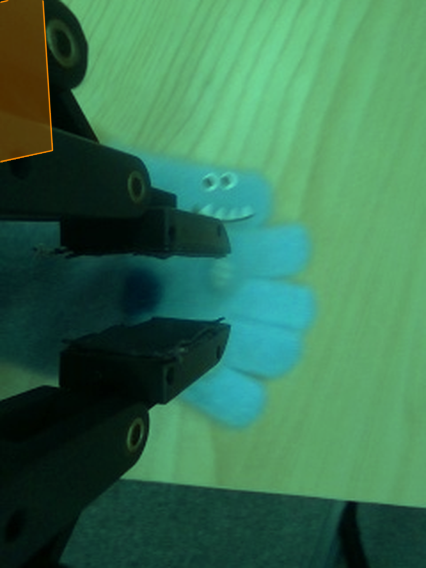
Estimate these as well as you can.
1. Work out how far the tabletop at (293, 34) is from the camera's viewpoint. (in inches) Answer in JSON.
{"value_in": 5.4}
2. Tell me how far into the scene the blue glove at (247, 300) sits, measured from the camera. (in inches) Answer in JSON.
{"value_in": 5.2}
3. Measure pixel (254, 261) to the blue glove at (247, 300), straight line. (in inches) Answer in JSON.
{"value_in": 0.5}
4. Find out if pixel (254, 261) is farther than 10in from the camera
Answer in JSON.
{"value": false}
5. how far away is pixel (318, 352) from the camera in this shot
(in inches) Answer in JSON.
{"value_in": 6.5}
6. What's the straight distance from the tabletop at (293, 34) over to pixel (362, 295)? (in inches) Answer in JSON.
{"value_in": 4.4}
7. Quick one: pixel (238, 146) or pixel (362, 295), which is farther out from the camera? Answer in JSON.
{"value": "pixel (362, 295)"}
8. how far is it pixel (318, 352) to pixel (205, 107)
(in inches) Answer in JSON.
{"value_in": 4.2}
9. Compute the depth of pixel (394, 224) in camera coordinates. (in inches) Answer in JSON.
{"value_in": 7.0}
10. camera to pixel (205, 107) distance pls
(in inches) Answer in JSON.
{"value_in": 4.9}
